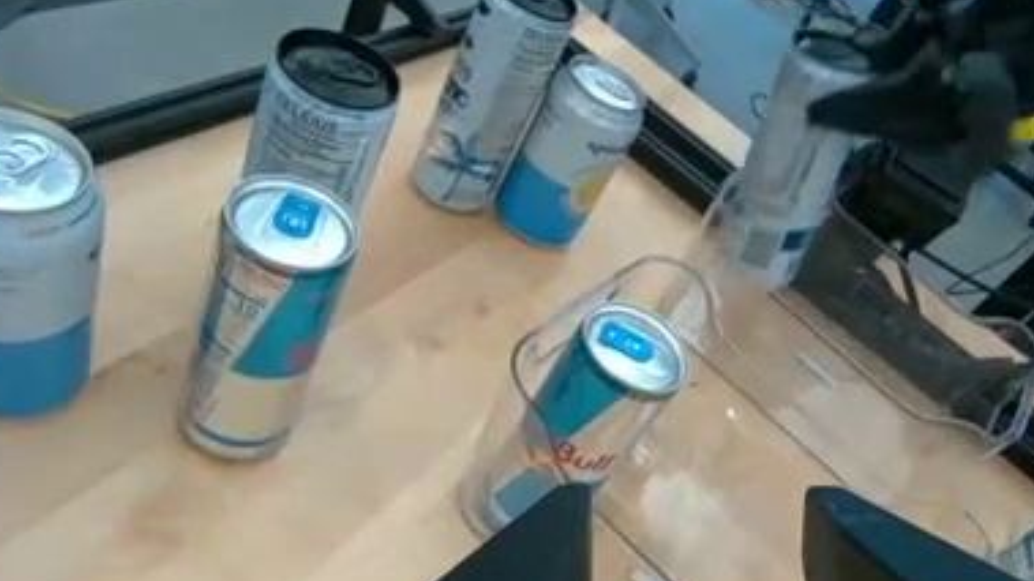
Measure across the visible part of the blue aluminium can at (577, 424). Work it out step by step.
Actual size ≈ 4.8 cm
Endpoints: (536, 393), (621, 457)
Size in the image = √((621 − 536)² + (457 − 393)²) = 106 px
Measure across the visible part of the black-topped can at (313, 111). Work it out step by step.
Actual size ≈ 5.4 cm
Endpoints: (261, 94), (385, 136)
Size in the image = √((385 − 261)² + (136 − 94)²) = 131 px
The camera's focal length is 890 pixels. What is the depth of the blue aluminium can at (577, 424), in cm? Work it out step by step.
Distance = focal length × actual size ÷ size in the image = 890 × 4.8 ÷ 106 = 40.3 cm
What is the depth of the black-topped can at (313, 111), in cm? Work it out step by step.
Distance = focal length × actual size ÷ size in the image = 890 × 5.4 ÷ 131 = 36.7 cm
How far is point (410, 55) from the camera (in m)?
0.70
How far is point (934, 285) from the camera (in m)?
0.74
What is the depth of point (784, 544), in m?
0.56
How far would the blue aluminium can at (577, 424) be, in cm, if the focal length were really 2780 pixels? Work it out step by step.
Distance = focal length × actual size ÷ size in the image = 2780 × 4.8 ÷ 106 = 125.9 cm
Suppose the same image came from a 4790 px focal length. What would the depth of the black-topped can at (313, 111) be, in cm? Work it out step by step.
Distance = focal length × actual size ÷ size in the image = 4790 × 5.4 ÷ 131 = 197.5 cm
